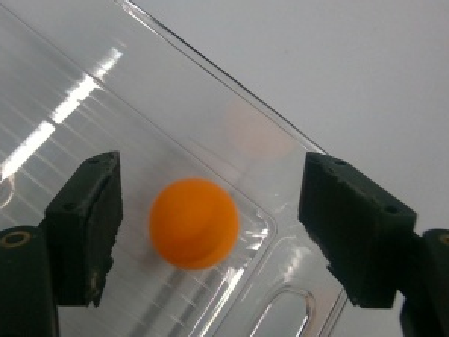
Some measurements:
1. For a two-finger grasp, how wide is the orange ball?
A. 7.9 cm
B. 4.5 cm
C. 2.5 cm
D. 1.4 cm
B
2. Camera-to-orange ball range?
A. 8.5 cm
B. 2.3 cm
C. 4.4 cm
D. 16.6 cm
D
